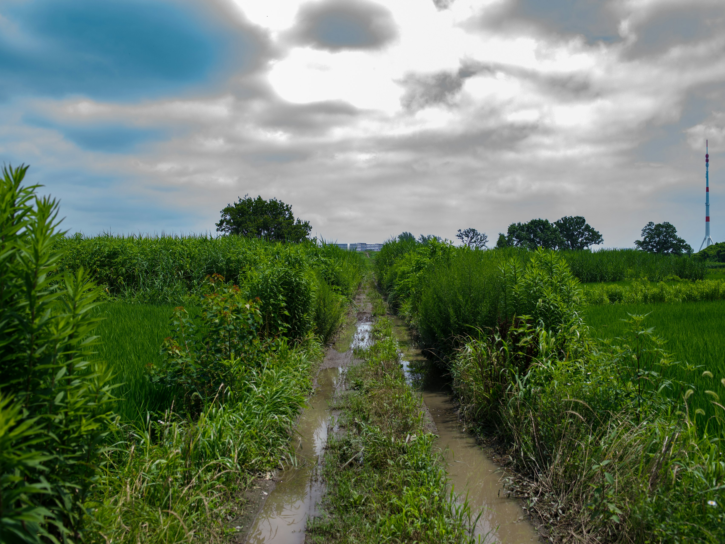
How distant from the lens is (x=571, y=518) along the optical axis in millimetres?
3053

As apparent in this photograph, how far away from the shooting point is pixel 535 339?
4962mm

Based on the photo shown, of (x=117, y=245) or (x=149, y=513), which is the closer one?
(x=149, y=513)

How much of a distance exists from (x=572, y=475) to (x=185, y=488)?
9.47 ft

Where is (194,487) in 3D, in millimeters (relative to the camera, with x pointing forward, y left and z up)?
(3205, 1238, -1588)

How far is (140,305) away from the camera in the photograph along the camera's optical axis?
11.2 meters

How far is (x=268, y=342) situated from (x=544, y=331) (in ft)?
12.1

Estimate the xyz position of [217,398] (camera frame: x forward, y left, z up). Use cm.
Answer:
(449, 150, -131)

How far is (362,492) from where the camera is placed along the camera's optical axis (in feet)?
11.4

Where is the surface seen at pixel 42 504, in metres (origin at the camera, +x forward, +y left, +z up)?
(2.00, 1.45, -1.06)

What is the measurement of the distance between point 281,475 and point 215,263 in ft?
34.5

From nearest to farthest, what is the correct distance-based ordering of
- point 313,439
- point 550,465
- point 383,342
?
point 550,465 → point 313,439 → point 383,342

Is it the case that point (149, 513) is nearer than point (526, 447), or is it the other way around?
point (149, 513)

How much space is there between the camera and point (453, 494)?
352 centimetres

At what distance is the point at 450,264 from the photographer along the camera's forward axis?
885 cm

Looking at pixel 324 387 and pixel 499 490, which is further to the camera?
pixel 324 387

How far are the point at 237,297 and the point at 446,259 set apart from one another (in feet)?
19.9

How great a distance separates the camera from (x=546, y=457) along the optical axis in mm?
3729

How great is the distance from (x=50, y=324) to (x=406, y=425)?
3.54 meters

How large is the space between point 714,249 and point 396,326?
133ft

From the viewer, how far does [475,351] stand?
5.58 metres

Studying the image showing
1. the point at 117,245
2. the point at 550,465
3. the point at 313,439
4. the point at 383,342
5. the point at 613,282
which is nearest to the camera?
the point at 550,465

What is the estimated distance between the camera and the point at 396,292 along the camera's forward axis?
1388 cm
